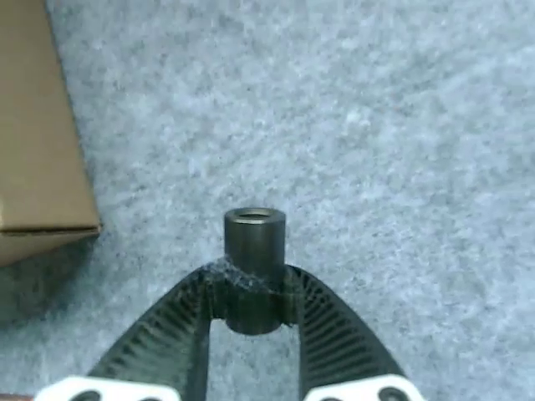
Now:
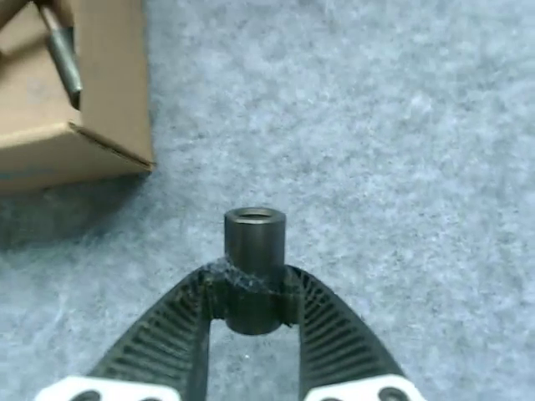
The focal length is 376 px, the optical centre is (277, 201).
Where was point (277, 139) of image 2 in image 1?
[218, 179]
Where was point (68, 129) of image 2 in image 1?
out of view
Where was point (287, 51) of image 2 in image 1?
[213, 82]
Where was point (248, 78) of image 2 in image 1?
[179, 119]
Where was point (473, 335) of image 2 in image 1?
[443, 347]
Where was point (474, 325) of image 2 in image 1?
[442, 337]
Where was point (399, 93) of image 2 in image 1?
[335, 108]
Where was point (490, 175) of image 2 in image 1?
[437, 183]
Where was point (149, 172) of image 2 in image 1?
[96, 235]
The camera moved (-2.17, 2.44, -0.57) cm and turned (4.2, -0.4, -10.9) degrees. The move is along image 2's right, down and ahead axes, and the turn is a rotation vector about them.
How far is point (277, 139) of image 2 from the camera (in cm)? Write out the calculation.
Same point in image 1: (218, 179)
Lens distortion: small
Corrected for the turn = (218, 179) rotated by (-4.2, 0.4, 10.9) degrees = (223, 196)
Shift in y = 196 − 139 = 57 px
Pixels from centre = 196 − 201 = -5 px
Depth = (focal length × move down − pixels from centre × move ahead) / shift = (376 × 2.44 − (-5) × (-0.57)) / 57 = (917.44 − 2.85) / 57 = 914.59 / 57 = 16.0 cm
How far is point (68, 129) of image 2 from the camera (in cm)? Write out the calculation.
Same point in image 1: out of view, so can't triangulate
Depth by eye ≈ 12.1 cm
